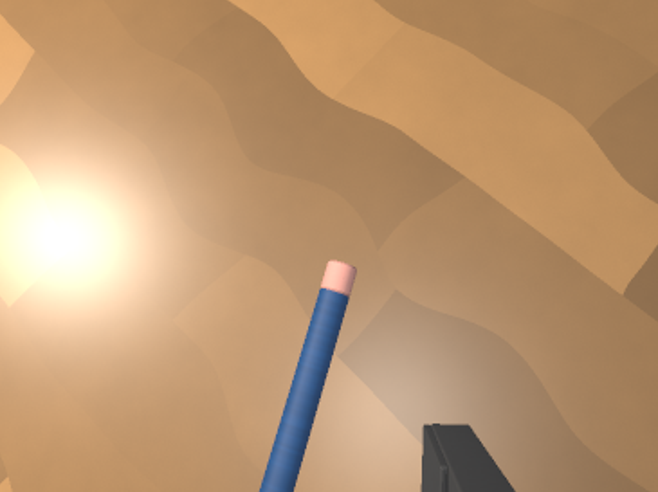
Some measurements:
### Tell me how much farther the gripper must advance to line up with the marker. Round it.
7 in

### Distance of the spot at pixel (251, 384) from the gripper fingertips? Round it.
9 in

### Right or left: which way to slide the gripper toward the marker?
right

